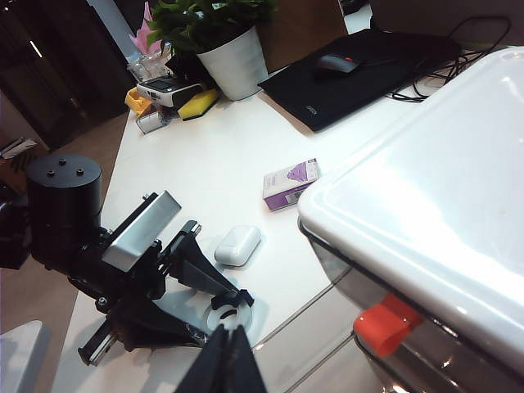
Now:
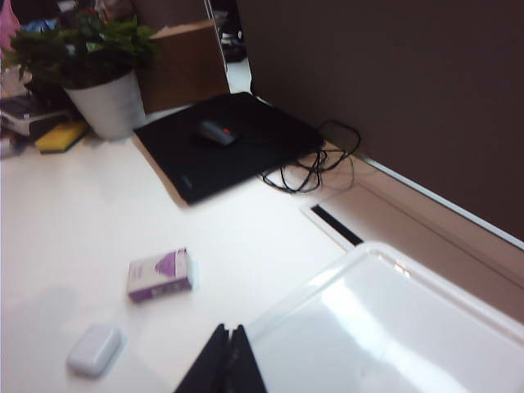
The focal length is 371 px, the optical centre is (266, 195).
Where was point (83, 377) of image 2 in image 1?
[229, 267]
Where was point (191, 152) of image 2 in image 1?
[314, 87]
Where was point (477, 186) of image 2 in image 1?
out of view
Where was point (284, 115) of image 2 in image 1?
[412, 34]
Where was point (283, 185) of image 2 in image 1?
[417, 95]
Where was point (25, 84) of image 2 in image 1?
[166, 63]
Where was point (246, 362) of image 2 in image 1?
on the gripper
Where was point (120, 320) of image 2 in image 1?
[259, 224]
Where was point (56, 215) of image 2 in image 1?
[199, 159]
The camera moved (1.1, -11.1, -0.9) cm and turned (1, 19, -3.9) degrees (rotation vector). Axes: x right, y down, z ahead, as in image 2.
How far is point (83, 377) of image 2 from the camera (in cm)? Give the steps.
Match in image 1: (229, 267)
Lens distortion: small
Without the rotation = (229, 267) rotated by (-1, -19, 3.9) degrees = (89, 274)
Disparity in y = 274 - 377 = -103 px
Pixels from centre = 274 - 195 = 79 px
Depth = (focal length · move down - pixels from centre · move ahead) / disparity = (371 · (-11.1) - 79 · (-0.9)) / (-103) = (-4118.1 - (-71.1)) / (-103) = -4047 / (-103) = 39.3 cm
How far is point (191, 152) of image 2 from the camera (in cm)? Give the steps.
Match in image 1: (314, 87)
Lens distortion: small
Without the rotation = (314, 87) rotated by (-1, -19, 3.9) degrees = (197, 92)
Disparity in y = 92 - 152 = -60 px
Pixels from centre = 92 - 195 = -103 px
Depth = (focal length · move down - pixels from centre · move ahead) / disparity = (371 · (-11.1) - (-103) · (-0.9)) / (-60) = (-4118.1 - 92.7) / (-60) = -4210.8 / (-60) = 70.2 cm
